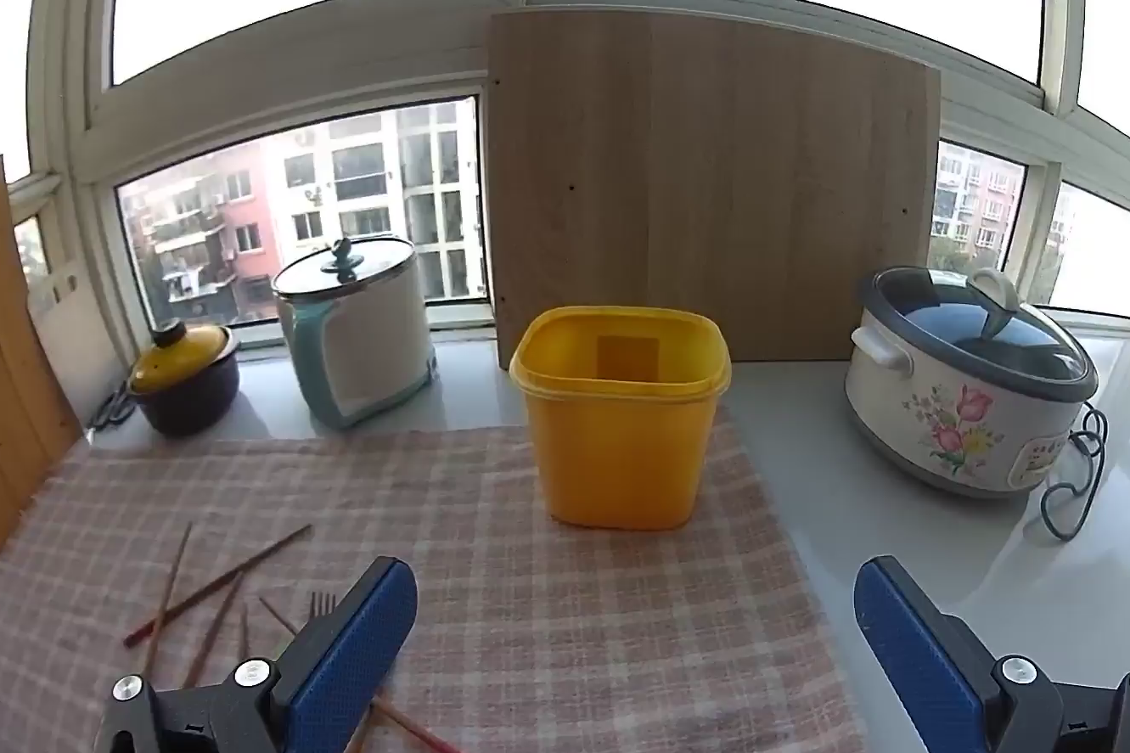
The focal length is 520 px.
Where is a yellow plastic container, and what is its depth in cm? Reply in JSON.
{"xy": [620, 385], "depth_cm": 31.7}
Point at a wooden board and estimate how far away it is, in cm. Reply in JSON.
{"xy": [733, 171], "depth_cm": 53.3}
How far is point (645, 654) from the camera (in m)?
0.315
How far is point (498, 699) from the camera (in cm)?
28.2
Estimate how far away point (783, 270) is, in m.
0.592
